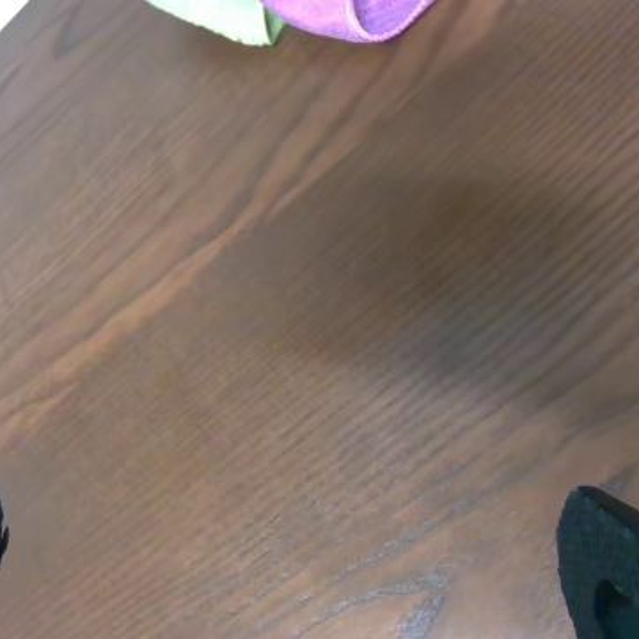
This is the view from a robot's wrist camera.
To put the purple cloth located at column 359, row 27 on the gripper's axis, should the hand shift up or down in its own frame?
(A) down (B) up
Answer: B
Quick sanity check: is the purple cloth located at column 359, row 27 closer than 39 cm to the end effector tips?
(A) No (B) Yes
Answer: B
